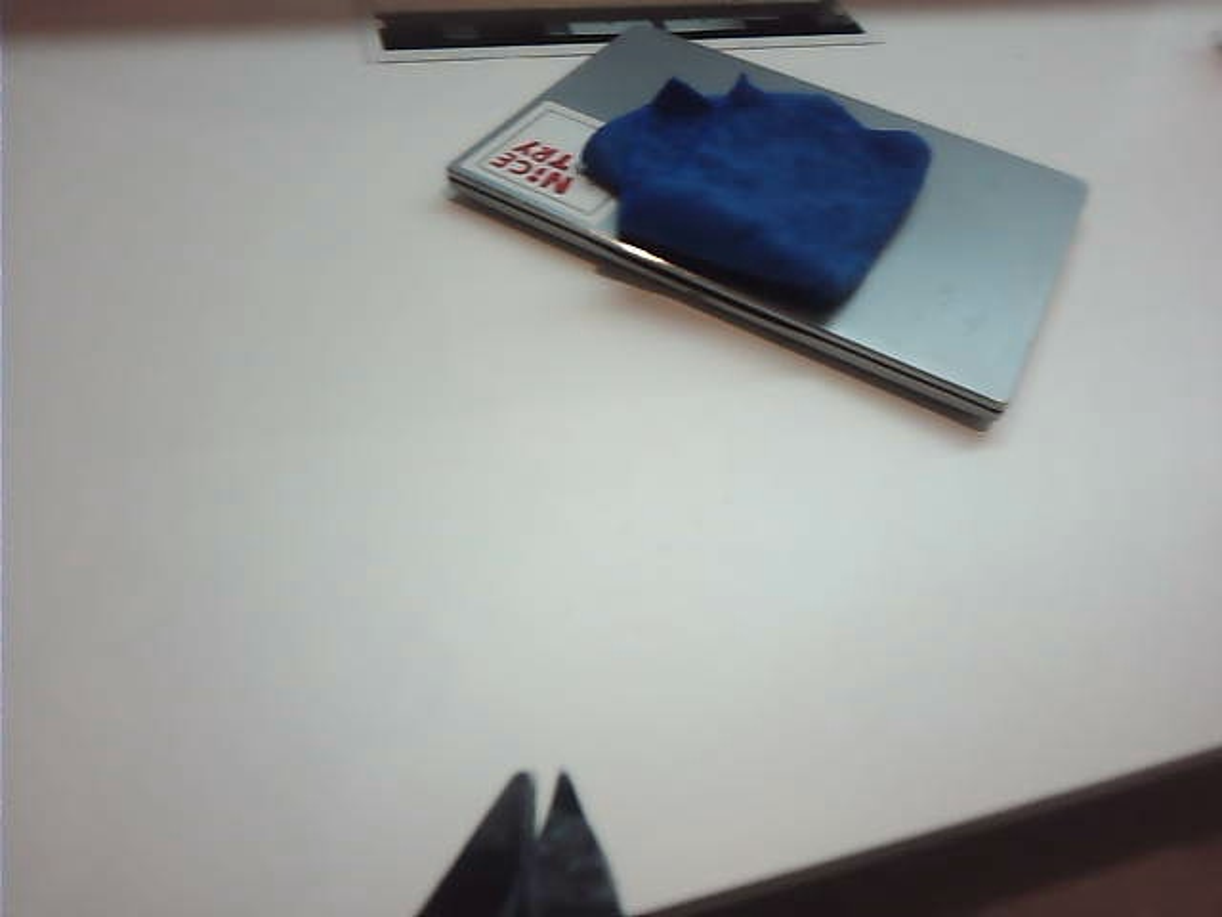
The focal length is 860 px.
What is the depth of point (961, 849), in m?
0.314
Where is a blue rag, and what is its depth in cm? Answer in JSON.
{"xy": [753, 186], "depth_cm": 47.2}
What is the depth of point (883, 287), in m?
0.453
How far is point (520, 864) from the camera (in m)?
0.085
